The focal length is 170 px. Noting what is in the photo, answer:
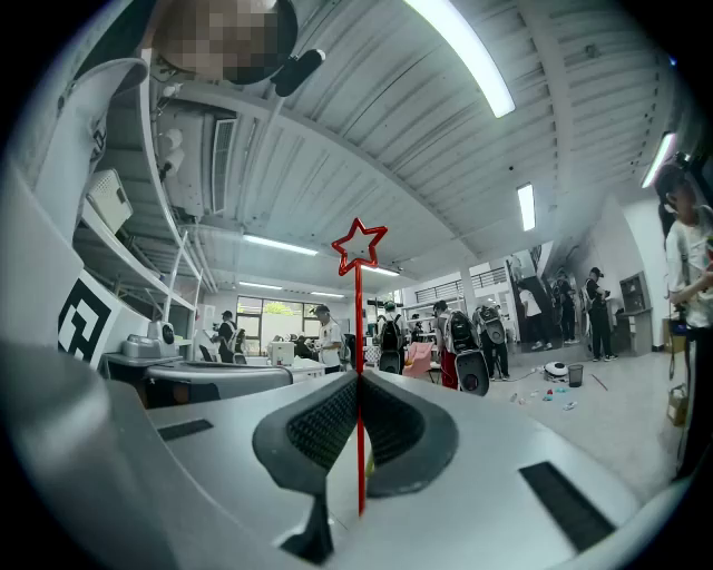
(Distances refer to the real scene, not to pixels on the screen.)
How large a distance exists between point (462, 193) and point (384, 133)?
1526 millimetres

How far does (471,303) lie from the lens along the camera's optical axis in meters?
4.019

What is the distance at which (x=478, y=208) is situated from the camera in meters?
2.432

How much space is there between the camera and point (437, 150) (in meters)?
1.535

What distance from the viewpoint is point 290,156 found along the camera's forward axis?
5.085ft

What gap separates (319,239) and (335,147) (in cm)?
203.9

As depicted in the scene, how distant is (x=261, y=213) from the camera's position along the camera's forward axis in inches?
92.66

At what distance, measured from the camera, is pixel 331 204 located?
93.50 inches

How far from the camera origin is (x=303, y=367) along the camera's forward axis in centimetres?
181.1

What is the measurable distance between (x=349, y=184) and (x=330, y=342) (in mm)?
2178

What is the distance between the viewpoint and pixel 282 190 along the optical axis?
79.52 inches

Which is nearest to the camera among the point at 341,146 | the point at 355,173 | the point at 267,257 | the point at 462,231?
the point at 341,146

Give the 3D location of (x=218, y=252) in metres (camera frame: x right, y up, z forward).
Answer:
(-3.243, 0.776, 3.194)

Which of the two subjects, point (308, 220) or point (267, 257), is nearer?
point (308, 220)

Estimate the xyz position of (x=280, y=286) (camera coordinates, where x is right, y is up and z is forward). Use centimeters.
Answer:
(-249.8, -3.4, 503.1)

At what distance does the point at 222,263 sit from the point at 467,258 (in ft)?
22.056

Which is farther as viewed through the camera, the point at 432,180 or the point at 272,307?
the point at 272,307
